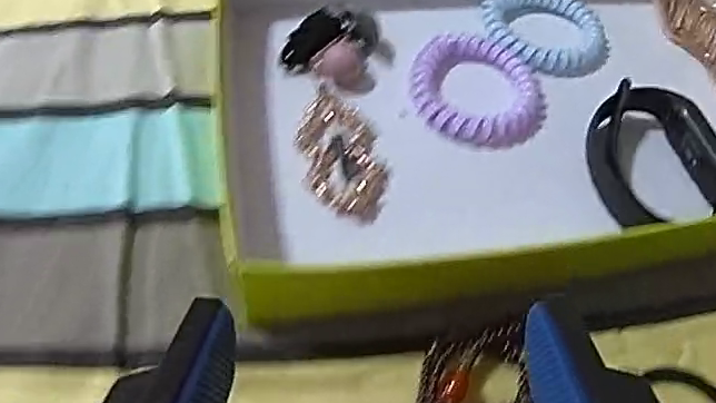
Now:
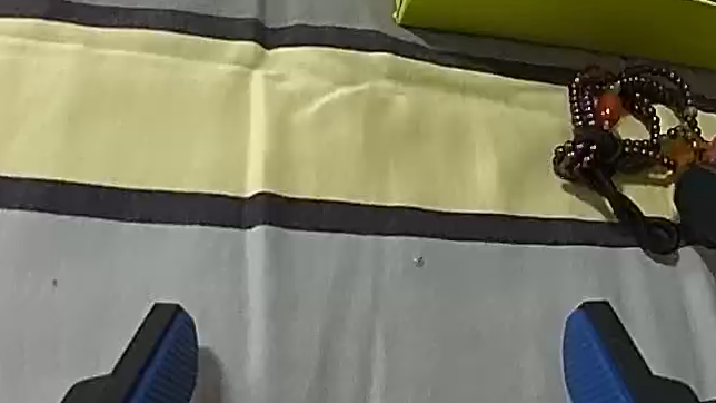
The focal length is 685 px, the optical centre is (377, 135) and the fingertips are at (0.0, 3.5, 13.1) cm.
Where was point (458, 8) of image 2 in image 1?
[300, 304]
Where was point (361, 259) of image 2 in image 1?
out of view
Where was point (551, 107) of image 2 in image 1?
[404, 383]
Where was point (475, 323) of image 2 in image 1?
out of view
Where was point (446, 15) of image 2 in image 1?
[291, 309]
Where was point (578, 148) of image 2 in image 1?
out of view
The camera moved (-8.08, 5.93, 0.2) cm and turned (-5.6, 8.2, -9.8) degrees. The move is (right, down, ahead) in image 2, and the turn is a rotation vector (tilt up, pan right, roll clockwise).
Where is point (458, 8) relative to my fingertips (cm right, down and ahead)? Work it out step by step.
In image 1: (300, 304)
Lens distortion: small
Corrected for the turn = (300, 304) rotated by (5.6, -8.2, 9.8) degrees = (179, 214)
Parallax in x = 179 - 458 = -279 px
Pixels from centre = 179 - 377 = -198 px
Depth = (focal length × move right - pixels from centre × move ahead) / parallax = (685 × (-8.08) - (-198) × 0.2) / (-279) = (-5534.8 - (-39.6)) / (-279) = -5495.2 / (-279) = 19.7 cm
Right of the camera = (x - centre x) × depth / focal length = (458 - 377) × 19.7 / 685 = 2.3 cm
Down from the camera = (y - centre y) × depth / focal length = (8 - 135) × 19.7 / 685 = -3.7 cm
Offset = (right, down, depth) - fingertips = (2.3, -3.7, 19.7) - (0.0, 3.5, 13.1) = (2.3, -7.2, 6.6) cm
Is that point where the fingertips would close? no
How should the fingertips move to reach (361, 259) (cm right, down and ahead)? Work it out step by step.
In image 1: out of view, so can't triangulate
Depth ≈ 14.9 cm
Right of the camera = (x - centre x) × depth / focal length = (361 - 377) × 14.9 / 685 = -0.3 cm
Down from the camera = (y - centre y) × depth / focal length = (259 - 135) × 14.9 / 685 = 2.7 cm
Offset = (right, down, depth) - fingertips = (-0.3, 2.7, 14.9) - (0.0, 3.5, 13.1) = (-0.3, -0.8, 1.8) cm
Is that point where the fingertips would close? no
